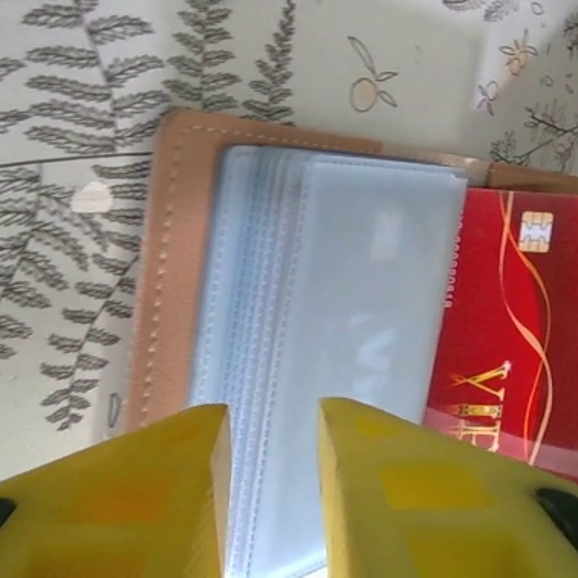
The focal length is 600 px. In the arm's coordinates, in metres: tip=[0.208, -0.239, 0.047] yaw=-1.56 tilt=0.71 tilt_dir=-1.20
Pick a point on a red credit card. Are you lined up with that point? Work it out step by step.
Red credit card: at (526, 320)
Where the gripper would land if it went straight down: (168, 356)
Gap right in the picture ≈ 0.095 m
Gap up in the picture ≈ -0.011 m, after correcting for the viewing angle (in raw pixels, the point is above the landing spot)
Picture right, in the arm's axes = (cos(yaw), sin(yaw)) = (cos(-1.56), sin(-1.56)) = (0.011, -1.000)
Picture up, in the arm's axes = (-sin(yaw), cos(yaw)) = (1.000, 0.011)
Move = gap right × picture right + gap up × picture up = 0.095 × (0.011, -1.000) + (-0.011) × (1.000, 0.011) = (-0.010, -0.095) m
Goal = tip + move = (0.208, -0.239) + (-0.010, -0.095) = (0.198, -0.334) m
Length of the move = √((-0.010)² + (-0.095)²) = 0.096 m
Lined up (within 0.02 m)? 0.096 ≥ 0.02, so no
